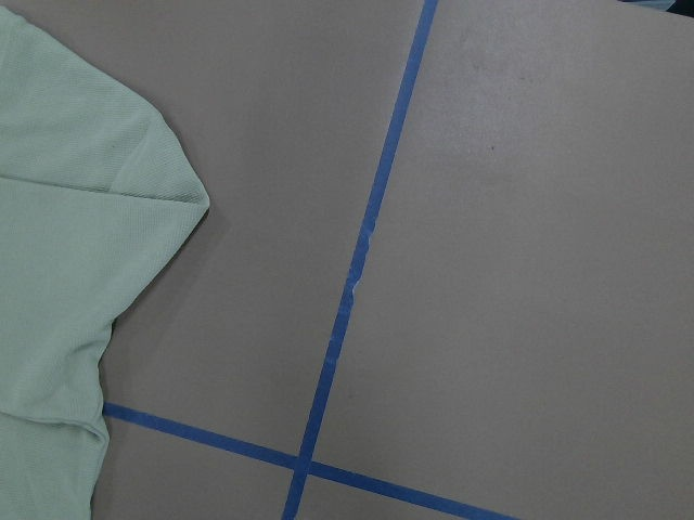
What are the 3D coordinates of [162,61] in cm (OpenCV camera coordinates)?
(-14.8, -15.7, 39.8)

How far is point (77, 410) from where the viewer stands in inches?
14.18

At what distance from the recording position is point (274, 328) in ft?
1.235

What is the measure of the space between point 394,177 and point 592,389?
213 millimetres

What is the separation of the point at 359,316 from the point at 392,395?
63 millimetres

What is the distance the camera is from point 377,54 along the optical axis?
1.281ft

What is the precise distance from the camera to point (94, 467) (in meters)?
0.367

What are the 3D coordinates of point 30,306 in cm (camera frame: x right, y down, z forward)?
(-24.2, 3.6, 38.1)

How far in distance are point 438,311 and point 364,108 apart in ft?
0.542

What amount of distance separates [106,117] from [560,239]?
14.24 inches

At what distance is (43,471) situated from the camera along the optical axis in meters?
0.371

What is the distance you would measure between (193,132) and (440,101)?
0.194 metres

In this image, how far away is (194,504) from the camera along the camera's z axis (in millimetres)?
368

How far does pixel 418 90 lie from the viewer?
0.387 meters

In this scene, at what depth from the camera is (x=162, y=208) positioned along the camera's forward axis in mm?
376

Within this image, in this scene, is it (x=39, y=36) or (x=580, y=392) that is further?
(x=39, y=36)

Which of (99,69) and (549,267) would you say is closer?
(549,267)

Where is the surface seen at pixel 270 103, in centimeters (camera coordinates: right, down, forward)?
(-6.1, -12.1, 39.1)

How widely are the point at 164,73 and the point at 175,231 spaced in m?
0.130

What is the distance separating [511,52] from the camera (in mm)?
386
